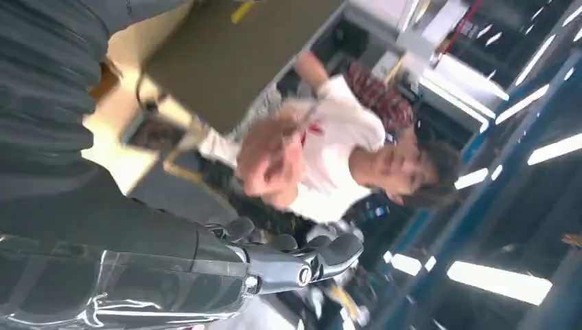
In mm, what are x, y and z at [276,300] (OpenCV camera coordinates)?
(-310, 2600, 5813)

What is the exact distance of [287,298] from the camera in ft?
19.430

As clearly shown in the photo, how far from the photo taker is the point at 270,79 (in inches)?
13.67

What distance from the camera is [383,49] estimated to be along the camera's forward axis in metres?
2.867

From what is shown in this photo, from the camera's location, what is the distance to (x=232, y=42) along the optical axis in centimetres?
40.8

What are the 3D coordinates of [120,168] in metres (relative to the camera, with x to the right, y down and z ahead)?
(-0.347, 0.001, 0.596)

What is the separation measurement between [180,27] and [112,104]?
16.7 centimetres

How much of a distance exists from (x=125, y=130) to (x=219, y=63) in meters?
0.264

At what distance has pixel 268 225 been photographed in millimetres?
2131

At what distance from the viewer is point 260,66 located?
364mm

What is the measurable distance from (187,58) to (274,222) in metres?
1.734

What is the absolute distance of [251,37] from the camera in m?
0.393

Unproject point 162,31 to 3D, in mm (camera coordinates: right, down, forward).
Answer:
(-205, -214, 465)

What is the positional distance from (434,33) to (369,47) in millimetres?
2692

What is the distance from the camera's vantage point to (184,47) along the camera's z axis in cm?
45.4

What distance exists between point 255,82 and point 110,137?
1.079ft

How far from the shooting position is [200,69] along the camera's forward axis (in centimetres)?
41.6

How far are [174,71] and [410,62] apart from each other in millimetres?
2965
